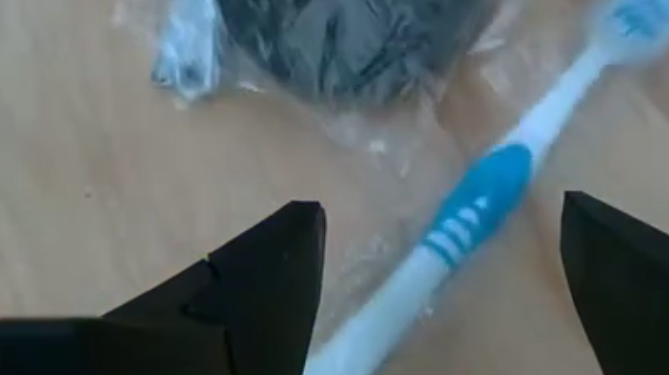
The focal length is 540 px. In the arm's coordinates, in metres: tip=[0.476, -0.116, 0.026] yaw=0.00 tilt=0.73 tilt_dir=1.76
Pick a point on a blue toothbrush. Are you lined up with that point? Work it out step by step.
Blue toothbrush: pixel (495, 203)
Going straight down, the gripper lands at: (448, 225)
Gap right in the picture ≈ 0.011 m
Gap up in the picture ≈ 0.005 m
Picture right, in the arm's axes = (cos(yaw), sin(yaw)) = (cos(0.00), sin(0.00)) = (1.000, 0.000)
Picture up, in the arm's axes = (-sin(yaw), cos(yaw)) = (0.000, 1.000)
Move = gap right × picture right + gap up × picture up = 0.011 × (1.000, 0.000) + 0.005 × (0.000, 1.000) = (0.011, 0.005) m
New position = tip + move = (0.476, -0.116) + (0.011, 0.005) = (0.487, -0.111) m
Length of the move = √(0.011² + 0.005²) = 0.012 m
Lined up (within 0.02 m)? 0.012 < 0.02, so yes
